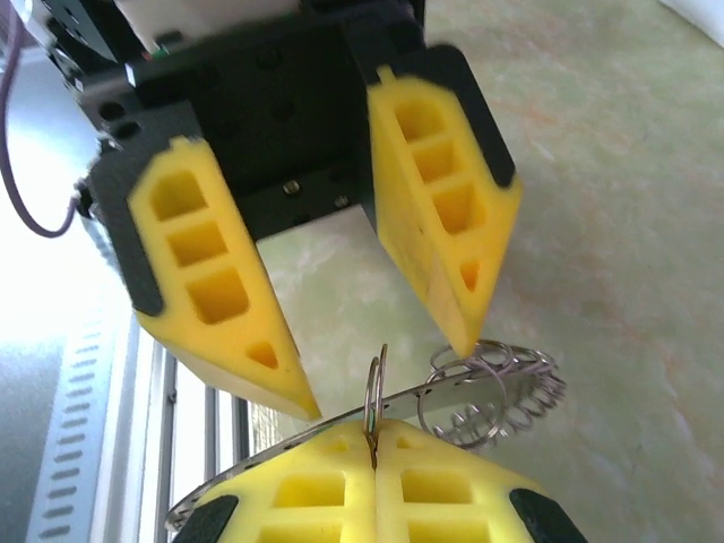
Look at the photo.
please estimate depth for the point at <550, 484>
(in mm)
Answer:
248 mm
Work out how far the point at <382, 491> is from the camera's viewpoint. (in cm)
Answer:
6 cm
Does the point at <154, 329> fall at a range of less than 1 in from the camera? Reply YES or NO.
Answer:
NO
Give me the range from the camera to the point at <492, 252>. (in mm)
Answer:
98 mm
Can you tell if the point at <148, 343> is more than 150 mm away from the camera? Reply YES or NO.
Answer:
YES
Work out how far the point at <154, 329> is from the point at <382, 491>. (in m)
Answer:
0.05 m
